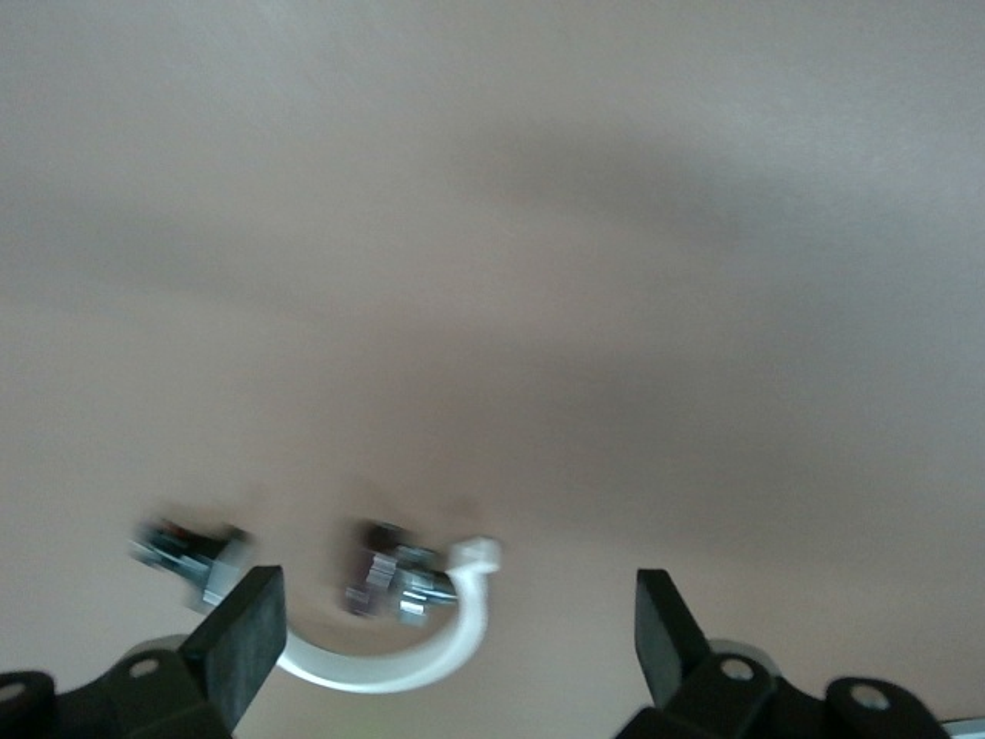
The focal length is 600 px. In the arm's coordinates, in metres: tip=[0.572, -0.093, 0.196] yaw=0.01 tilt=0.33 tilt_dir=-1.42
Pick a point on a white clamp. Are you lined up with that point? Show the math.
White clamp: pixel (404, 659)
Going straight down, the gripper lands at: (461, 344)
Offset right in the image ≈ -0.056 m
Offset up in the image ≈ -0.257 m
Image right, in the arm's axes = (cos(yaw), sin(yaw)) = (cos(0.01), sin(0.01)) = (1.000, 0.010)
Image up, in the arm's axes = (-sin(yaw), cos(yaw)) = (-0.010, 1.000)
Move = offset right · image right + offset up · image up = -0.056 · (1.000, 0.010) + (-0.257) · (-0.010, 1.000) = (-0.053, -0.258) m
New position = tip + move = (0.572, -0.093) + (-0.053, -0.258) = (0.519, -0.351) m
Distance to move = √((-0.053)² + (-0.258)²) = 0.263 m
Lined up (within 0.02 m)? 0.263 ≥ 0.02, so no
